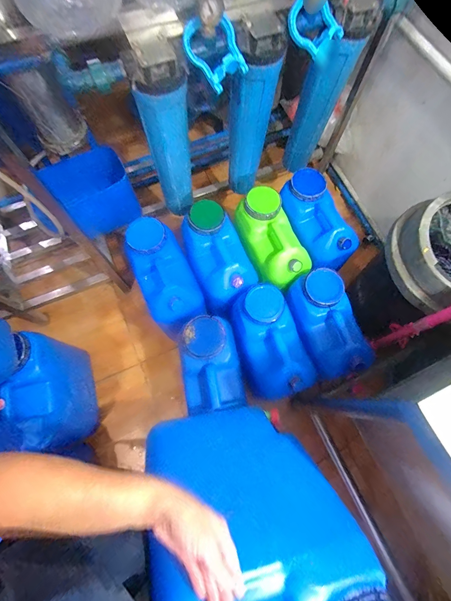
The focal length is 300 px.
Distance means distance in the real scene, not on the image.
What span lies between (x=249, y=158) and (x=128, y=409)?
1069 mm

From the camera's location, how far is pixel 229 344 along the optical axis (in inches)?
35.02

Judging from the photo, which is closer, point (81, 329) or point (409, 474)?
point (409, 474)

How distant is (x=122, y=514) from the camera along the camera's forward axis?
1.199 feet

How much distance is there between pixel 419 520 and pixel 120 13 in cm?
153.1

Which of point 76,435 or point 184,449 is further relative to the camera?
point 76,435

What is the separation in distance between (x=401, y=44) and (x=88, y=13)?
3.369 ft

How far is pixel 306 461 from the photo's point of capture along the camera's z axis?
628 millimetres

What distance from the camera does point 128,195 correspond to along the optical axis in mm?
1159

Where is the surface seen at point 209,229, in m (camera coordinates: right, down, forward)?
(-0.053, -0.234, 0.995)

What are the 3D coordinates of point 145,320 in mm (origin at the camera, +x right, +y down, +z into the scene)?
(-359, 90, 1388)

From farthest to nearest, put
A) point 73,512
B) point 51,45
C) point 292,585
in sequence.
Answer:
1. point 51,45
2. point 292,585
3. point 73,512

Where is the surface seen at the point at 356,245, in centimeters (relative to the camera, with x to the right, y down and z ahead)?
(44.5, -19.0, 102.0)

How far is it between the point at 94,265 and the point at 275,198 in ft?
2.830

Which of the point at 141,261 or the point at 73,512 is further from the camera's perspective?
the point at 141,261

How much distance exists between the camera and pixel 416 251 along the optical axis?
78.7 centimetres

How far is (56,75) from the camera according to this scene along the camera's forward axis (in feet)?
2.260

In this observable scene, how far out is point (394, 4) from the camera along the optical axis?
742 mm

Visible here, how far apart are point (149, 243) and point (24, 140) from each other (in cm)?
44.1

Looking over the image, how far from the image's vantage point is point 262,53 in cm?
68.8

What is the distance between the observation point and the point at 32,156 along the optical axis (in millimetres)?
930

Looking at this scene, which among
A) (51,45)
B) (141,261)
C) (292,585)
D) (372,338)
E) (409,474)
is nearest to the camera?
(292,585)

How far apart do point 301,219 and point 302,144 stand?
0.284 meters
